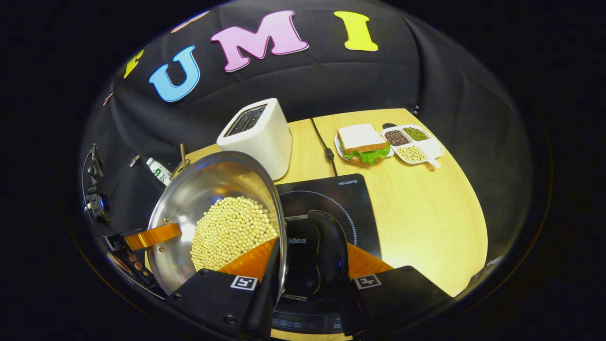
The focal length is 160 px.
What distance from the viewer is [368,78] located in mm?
519

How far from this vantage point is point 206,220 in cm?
19.5

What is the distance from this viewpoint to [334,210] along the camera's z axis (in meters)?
0.238

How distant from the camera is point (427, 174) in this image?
0.893 feet

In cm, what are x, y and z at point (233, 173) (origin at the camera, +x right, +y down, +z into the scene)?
(-9.4, -0.3, 18.8)

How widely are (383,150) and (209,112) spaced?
30.25 inches

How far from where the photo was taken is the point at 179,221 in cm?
18.5

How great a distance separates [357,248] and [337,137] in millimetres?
381

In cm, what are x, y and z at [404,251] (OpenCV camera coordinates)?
(17.4, 15.0, 19.0)

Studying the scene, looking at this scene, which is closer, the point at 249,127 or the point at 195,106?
the point at 249,127

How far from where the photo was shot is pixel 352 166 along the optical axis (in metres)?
0.352

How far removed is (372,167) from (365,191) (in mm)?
116

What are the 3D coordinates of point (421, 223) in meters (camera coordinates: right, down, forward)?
(0.221, 0.105, 0.212)

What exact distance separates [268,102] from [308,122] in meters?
0.208

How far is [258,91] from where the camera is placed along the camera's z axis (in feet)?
1.837

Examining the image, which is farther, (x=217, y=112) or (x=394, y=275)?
(x=217, y=112)

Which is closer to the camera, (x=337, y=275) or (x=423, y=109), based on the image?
(x=337, y=275)

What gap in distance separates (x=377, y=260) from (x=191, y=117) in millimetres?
915

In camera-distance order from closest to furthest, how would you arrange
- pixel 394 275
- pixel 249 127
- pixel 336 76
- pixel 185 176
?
pixel 394 275 < pixel 185 176 < pixel 249 127 < pixel 336 76

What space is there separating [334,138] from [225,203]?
0.351m

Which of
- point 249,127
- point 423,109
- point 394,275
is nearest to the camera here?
point 394,275

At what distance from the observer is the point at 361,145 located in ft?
1.046

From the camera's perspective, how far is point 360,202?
23.5 cm
